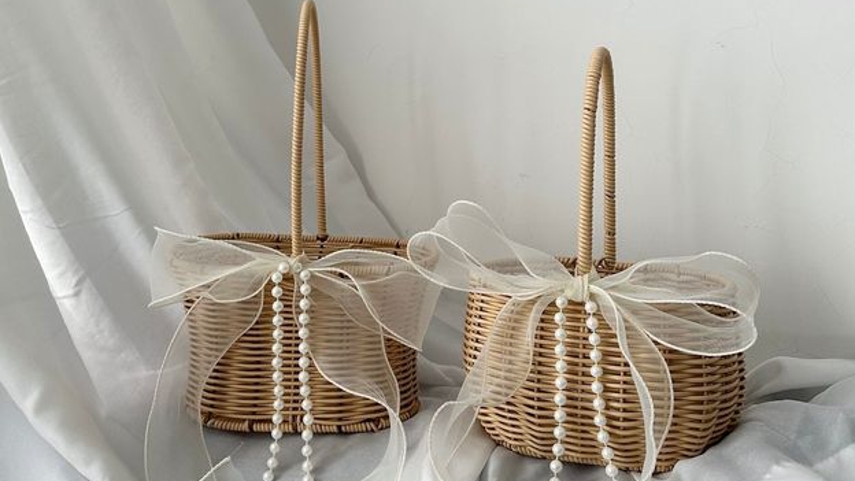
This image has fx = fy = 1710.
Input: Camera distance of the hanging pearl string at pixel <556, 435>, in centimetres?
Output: 124.2 cm.
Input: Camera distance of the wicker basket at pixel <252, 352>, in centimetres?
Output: 136.8 cm.
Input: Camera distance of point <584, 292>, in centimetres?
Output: 122.5 cm.
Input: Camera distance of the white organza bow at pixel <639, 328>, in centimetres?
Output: 120.4 cm.
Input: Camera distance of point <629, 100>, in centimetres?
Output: 146.9 cm.
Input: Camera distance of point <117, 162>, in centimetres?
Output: 144.0 cm.
